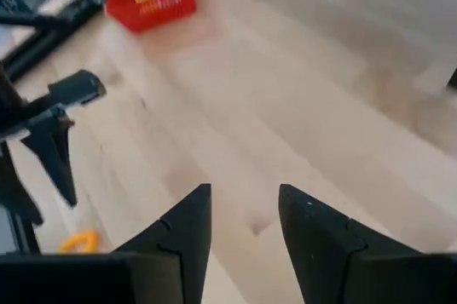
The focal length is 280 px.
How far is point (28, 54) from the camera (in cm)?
55.3
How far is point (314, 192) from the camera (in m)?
0.287
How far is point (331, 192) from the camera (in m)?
0.281
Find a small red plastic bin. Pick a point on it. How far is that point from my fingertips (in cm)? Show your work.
Where the fingertips would meet: at (249, 197), depth ~ 10.9 cm
Small red plastic bin: at (141, 15), depth ~ 45.8 cm
Forward = object depth - fingertip depth = 45.8 - 10.9 = 34.9 cm
Right of the fingertips ~ -14.5 cm
Down from the fingertips ~ -24.1 cm
Straight-line distance = sqrt(forward**2 + right**2 + down**2) = sqrt(34.9**2 + (-14.5)**2 + (-24.1)**2) = 44.8 cm
